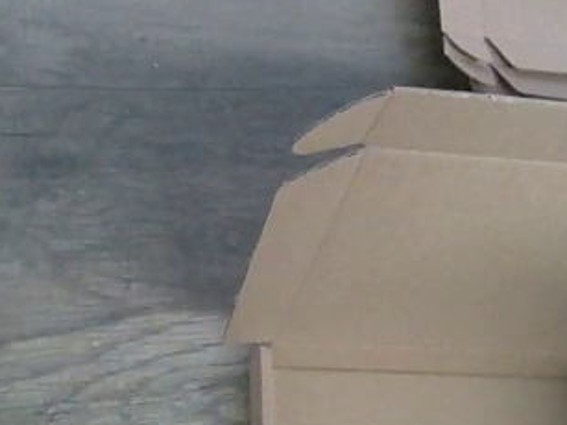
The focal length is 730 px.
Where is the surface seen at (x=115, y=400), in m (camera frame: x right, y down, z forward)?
(-0.079, 0.087, 0.330)

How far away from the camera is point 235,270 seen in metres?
0.38

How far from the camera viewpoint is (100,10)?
0.43m

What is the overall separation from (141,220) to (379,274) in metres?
0.14

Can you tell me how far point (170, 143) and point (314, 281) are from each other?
15.1cm

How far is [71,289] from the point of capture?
0.35m

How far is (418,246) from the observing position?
275 millimetres

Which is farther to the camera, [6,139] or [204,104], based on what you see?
[204,104]

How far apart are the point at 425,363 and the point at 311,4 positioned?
241 mm

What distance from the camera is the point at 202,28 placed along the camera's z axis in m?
0.44

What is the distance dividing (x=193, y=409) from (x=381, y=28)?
276 mm

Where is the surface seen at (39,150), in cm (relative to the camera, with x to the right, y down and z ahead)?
(-13.1, -3.3, 37.9)

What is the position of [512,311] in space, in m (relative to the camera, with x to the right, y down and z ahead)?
(0.099, 0.043, 0.326)

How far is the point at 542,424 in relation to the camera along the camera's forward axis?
0.38m

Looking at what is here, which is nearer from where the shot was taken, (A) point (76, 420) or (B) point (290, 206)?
(B) point (290, 206)

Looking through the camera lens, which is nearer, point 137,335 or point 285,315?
point 285,315

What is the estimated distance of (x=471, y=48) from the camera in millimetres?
444

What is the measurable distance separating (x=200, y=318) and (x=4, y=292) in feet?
0.32

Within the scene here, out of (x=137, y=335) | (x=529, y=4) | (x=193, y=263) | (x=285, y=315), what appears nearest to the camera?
(x=285, y=315)

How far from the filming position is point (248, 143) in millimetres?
414

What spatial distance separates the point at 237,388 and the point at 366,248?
117 millimetres

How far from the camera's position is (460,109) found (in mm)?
214

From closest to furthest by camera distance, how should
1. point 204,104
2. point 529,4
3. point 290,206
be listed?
point 290,206 → point 204,104 → point 529,4
